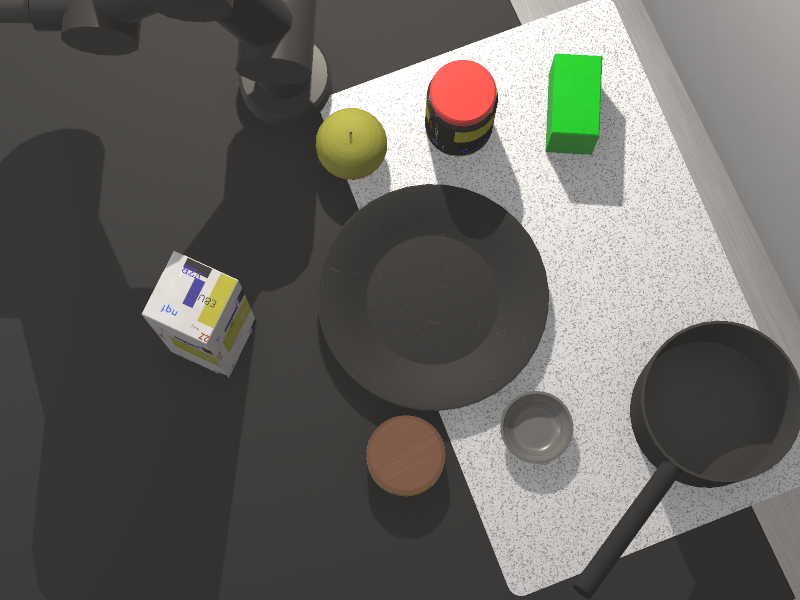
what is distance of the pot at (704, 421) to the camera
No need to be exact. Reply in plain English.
The camera is 1.7 m from the pot at (704, 421).
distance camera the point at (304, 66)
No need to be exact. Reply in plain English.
Depth: 1.6 m.
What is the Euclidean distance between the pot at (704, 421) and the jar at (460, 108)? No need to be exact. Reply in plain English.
They're about 0.4 m apart.
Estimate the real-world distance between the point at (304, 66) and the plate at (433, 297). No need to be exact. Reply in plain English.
Just about 0.3 m.
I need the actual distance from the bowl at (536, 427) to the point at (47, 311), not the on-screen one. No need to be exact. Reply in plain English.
About 0.6 m, straight-line.
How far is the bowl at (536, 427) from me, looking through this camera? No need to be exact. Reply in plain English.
Around 1.7 m.
